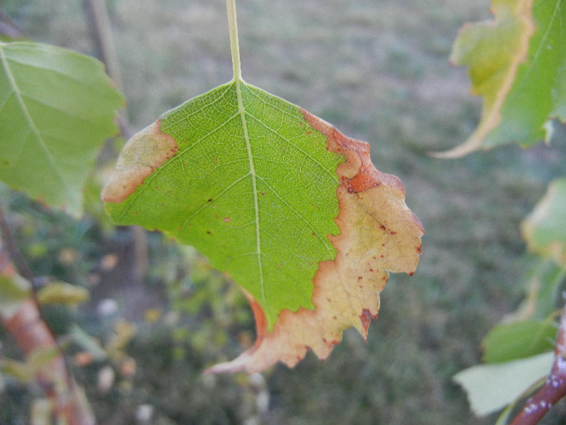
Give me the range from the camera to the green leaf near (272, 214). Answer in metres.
0.096 metres
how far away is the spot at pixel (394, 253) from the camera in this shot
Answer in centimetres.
9.0 centimetres
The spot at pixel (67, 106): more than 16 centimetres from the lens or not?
no
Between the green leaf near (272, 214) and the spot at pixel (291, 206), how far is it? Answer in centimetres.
0.4 centimetres
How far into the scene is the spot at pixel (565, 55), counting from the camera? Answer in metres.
0.117 metres
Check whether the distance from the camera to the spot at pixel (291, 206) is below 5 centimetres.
no
